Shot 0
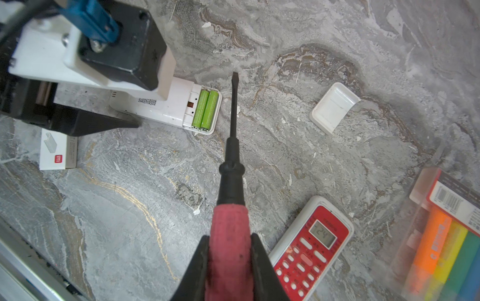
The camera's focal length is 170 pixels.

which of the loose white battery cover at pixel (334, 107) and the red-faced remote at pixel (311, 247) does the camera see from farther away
The loose white battery cover

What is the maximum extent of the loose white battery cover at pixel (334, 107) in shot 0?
~6.0 centimetres

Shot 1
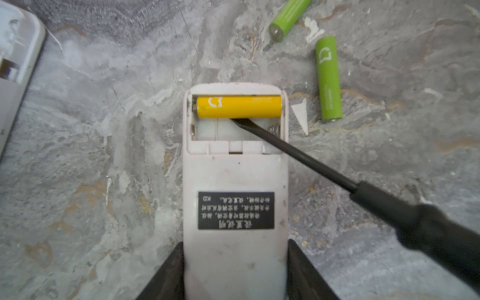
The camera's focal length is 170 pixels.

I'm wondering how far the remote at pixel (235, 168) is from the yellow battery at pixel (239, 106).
~2.8 centimetres

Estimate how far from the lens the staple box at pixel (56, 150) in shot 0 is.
~19.3 centimetres

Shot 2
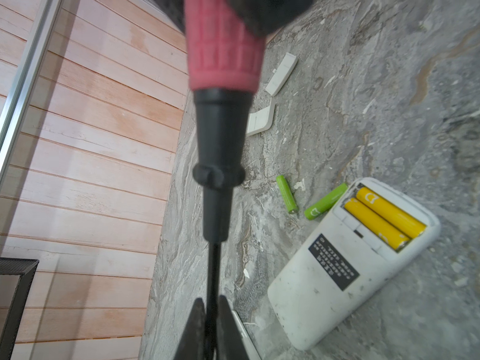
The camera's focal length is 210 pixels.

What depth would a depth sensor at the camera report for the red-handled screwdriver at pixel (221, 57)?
~4.7 centimetres

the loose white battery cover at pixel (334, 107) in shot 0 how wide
~3.6 centimetres

